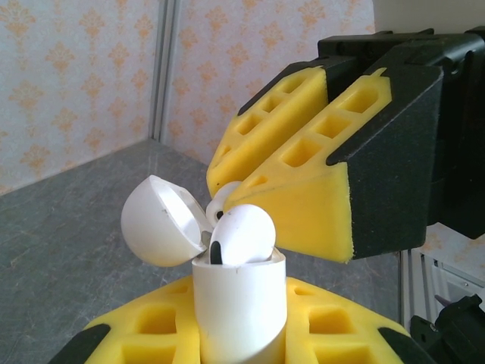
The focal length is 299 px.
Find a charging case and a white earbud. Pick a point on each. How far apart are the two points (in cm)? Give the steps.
Charging case: at (239, 296), depth ≈ 5.7 cm
White earbud: at (244, 235), depth ≈ 6.5 cm
Offset in the image plane ≈ 1.0 cm
Depth offset = 6.5 - 5.7 = 0.8 cm
Distance = sqrt(offset in the image plane^2 + depth offset^2) = sqrt(1.0^2 + 0.8^2) = 1.3 cm
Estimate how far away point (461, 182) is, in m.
0.10
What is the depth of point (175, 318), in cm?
6.3
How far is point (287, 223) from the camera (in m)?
0.09
